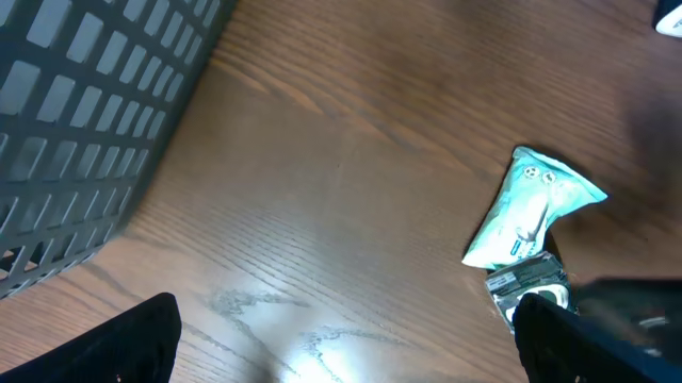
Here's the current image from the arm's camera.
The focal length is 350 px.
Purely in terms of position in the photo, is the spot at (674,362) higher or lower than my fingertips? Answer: lower
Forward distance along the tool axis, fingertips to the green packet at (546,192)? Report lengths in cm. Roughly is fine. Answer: 21 cm
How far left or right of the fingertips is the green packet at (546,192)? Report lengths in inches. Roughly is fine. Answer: 7 in right
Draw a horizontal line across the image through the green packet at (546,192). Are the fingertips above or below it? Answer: below
